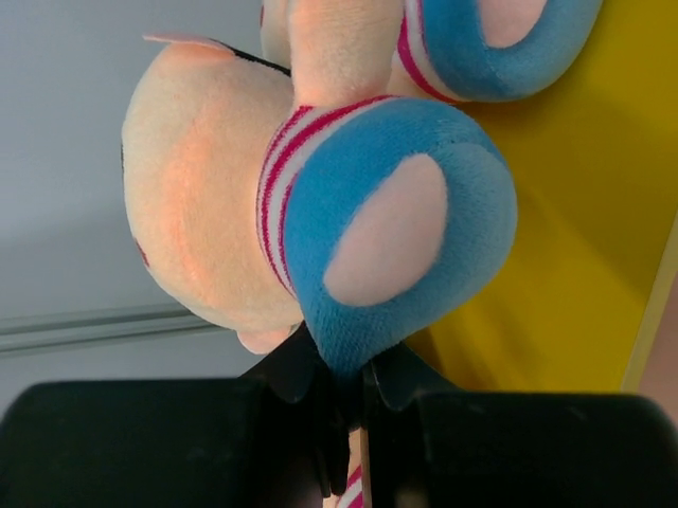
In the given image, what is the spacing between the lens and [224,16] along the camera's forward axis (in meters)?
0.28

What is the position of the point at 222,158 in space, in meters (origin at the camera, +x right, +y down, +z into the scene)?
(-0.037, -0.030, 0.127)

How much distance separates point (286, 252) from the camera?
3.64 inches

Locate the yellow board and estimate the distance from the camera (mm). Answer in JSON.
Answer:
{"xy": [573, 243], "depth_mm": 161}

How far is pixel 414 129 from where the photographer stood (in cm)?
8.2

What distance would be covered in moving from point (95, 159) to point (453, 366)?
1.042 ft

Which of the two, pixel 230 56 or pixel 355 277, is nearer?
pixel 355 277

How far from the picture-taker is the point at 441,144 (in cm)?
8.2

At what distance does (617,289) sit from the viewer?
0.482 ft

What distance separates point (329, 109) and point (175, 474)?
87mm

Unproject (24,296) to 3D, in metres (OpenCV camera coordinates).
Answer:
(-0.324, 0.043, 0.414)

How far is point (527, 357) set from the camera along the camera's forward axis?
0.18m

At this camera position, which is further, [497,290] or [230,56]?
[497,290]

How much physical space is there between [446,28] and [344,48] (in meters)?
0.06

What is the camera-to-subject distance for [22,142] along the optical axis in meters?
0.31

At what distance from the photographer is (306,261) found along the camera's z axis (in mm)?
84

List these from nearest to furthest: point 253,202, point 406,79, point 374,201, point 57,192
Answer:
point 374,201 → point 253,202 → point 406,79 → point 57,192

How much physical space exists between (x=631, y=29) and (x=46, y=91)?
0.34 m
